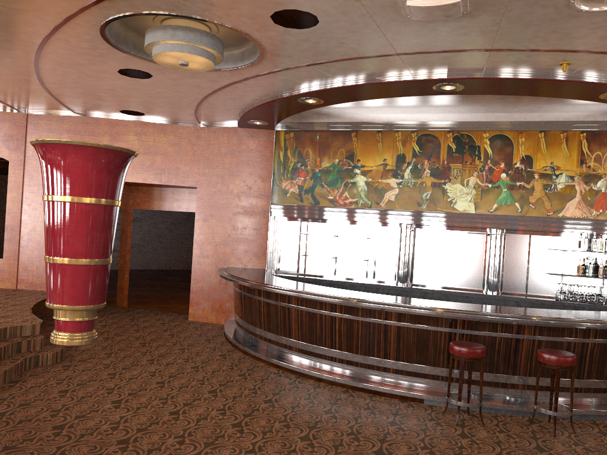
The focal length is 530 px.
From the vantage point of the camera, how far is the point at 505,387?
5.60 meters

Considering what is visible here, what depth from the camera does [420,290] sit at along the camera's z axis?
8390 mm

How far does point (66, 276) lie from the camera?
1.93 meters

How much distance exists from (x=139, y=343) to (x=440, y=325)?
433cm

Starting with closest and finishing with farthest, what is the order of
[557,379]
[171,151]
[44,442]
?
1. [44,442]
2. [557,379]
3. [171,151]

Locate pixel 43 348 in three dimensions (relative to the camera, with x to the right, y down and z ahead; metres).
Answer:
(-3.16, 1.38, 6.39)

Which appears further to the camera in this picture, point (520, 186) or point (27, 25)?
point (520, 186)

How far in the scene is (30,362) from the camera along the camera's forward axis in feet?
19.6

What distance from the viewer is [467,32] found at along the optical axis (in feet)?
15.2

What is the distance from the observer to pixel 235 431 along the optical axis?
4.54 metres

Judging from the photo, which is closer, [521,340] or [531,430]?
[531,430]

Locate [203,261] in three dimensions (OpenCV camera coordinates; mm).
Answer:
(-1819, 488, 9574)

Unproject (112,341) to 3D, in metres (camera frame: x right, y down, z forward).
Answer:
(-2.75, 1.54, 7.57)

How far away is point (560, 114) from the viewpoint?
26.1 feet

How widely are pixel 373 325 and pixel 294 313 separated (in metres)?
1.13

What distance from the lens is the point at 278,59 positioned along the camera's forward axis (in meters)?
5.71

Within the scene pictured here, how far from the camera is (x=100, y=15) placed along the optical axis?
15.7 feet

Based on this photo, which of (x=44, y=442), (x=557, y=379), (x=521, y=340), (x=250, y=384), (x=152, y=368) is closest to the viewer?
(x=44, y=442)

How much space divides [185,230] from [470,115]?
1465cm

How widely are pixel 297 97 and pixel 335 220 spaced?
112 inches

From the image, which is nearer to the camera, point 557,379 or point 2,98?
point 557,379

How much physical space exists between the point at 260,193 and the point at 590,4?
6.25 metres

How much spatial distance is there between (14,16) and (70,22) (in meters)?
0.50
